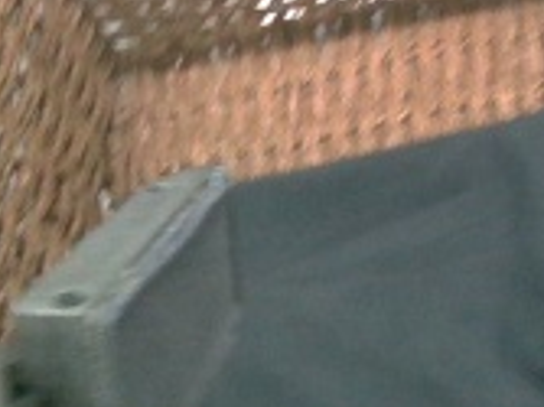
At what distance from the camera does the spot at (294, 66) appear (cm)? Close to 31.2 centimeters.
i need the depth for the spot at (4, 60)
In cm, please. Approximately 23.4 centimeters.
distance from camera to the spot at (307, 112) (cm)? About 30.1 centimeters from the camera.
